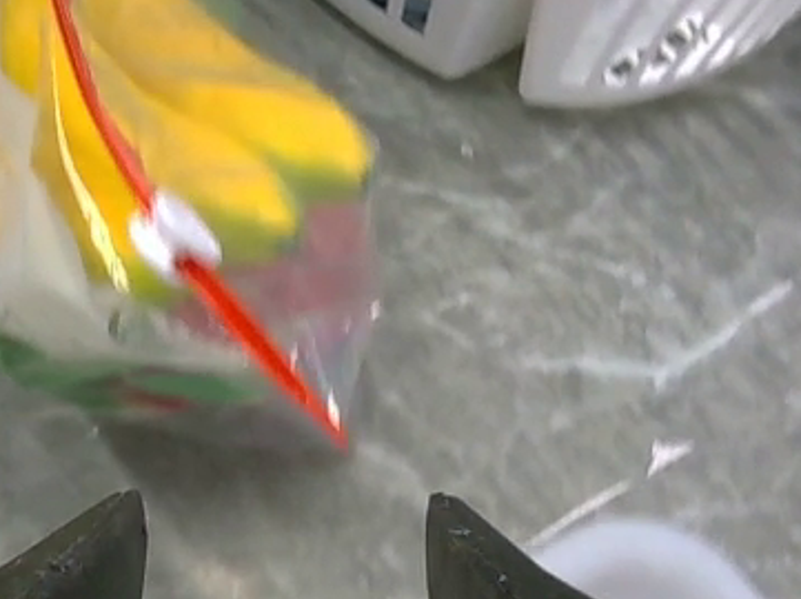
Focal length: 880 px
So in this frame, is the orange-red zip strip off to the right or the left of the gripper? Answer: left
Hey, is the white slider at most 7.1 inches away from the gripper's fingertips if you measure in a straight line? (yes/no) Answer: yes
